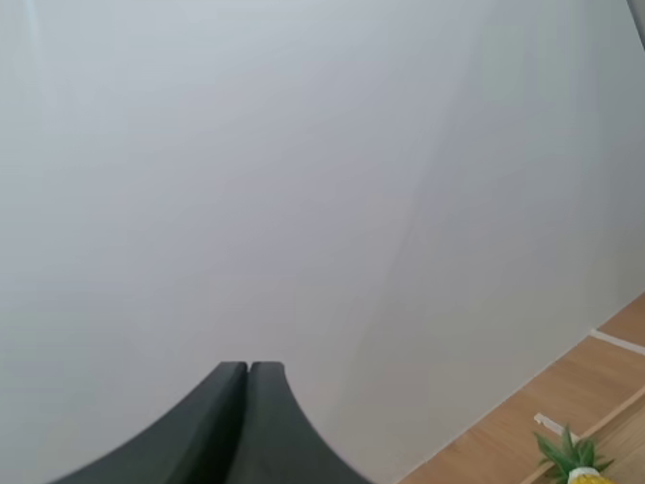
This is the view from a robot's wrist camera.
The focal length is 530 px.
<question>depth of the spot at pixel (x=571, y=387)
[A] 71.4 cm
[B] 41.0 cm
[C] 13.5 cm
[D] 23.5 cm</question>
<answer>A</answer>
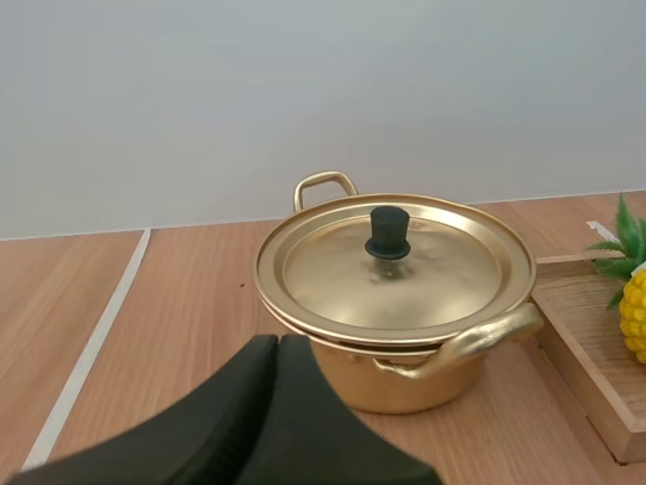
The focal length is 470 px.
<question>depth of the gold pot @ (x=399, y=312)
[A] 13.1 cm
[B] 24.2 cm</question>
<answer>B</answer>
